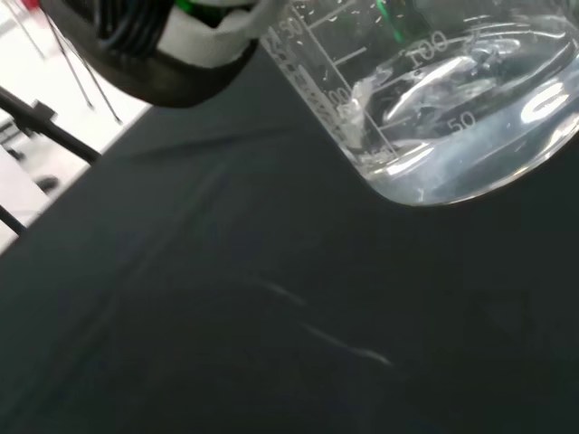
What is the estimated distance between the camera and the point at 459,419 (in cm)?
25.2

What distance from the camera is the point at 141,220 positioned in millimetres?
513

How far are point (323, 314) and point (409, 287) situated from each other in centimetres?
5.4

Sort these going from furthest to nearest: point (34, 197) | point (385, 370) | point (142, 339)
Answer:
point (34, 197) → point (142, 339) → point (385, 370)

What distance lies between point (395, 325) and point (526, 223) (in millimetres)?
99

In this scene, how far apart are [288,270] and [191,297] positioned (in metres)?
0.076

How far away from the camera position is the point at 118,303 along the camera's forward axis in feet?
1.407

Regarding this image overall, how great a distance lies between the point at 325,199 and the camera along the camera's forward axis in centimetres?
42.1

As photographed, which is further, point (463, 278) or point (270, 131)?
point (270, 131)

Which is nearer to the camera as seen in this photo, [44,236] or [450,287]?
[450,287]

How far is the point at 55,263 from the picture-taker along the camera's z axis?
1.695 feet

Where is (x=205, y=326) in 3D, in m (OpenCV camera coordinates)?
(-0.057, 0.073, 0.368)

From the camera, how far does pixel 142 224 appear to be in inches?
19.94

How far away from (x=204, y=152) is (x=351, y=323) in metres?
0.305

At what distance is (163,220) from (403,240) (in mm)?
236

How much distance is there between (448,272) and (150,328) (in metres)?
0.207

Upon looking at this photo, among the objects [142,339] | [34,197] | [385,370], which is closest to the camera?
[385,370]

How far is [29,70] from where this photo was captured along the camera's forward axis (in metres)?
2.868

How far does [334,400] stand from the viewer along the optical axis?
285 mm

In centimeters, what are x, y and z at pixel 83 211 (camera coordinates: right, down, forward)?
(-21.7, -0.7, 57.8)

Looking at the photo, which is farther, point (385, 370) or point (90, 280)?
point (90, 280)

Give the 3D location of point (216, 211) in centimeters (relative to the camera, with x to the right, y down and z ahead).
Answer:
(-6.5, -0.6, 47.2)

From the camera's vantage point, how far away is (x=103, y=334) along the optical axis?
407 millimetres
